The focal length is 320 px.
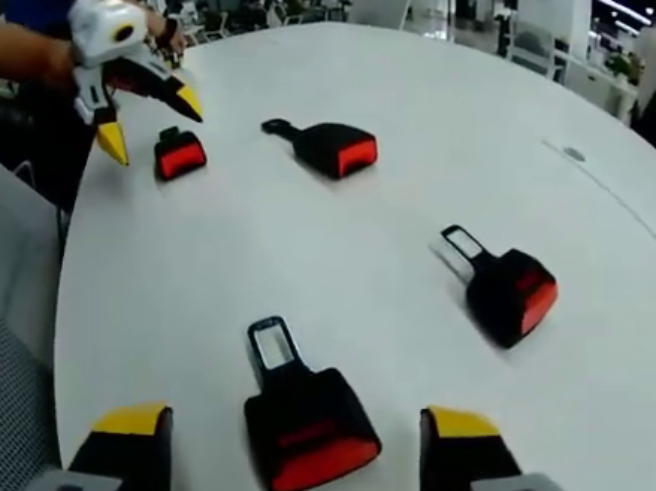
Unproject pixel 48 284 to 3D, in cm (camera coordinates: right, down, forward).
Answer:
(-24.6, 2.9, 19.7)

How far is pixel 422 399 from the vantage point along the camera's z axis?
0.462 ft

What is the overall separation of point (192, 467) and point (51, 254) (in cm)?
25.3

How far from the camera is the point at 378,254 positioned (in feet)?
0.686

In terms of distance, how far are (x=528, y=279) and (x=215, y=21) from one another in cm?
639.6

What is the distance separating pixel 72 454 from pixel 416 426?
0.196m

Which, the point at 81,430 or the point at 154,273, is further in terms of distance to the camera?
the point at 154,273

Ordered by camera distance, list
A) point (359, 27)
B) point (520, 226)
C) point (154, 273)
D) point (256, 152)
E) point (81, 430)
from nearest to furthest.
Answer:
point (81, 430), point (154, 273), point (520, 226), point (256, 152), point (359, 27)

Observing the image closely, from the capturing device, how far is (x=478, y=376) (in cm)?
14.7

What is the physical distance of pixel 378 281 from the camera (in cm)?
19.4

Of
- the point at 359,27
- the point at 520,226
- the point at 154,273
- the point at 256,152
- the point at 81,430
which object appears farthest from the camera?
the point at 359,27

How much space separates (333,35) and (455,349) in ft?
3.893

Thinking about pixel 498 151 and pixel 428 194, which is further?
pixel 498 151

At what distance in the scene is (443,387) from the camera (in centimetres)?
14.4

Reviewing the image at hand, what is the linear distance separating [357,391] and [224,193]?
0.661ft

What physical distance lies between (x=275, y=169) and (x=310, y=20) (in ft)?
20.213

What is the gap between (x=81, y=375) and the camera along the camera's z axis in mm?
144

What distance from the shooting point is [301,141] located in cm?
28.7

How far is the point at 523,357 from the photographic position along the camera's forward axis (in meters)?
0.152

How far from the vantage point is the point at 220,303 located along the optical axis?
0.604ft

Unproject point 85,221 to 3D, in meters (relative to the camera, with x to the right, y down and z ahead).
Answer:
(-0.248, -0.031, 0.257)

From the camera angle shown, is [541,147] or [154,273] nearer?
[154,273]

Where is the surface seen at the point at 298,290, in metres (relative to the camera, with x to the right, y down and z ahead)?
(-0.018, 0.027, 0.190)
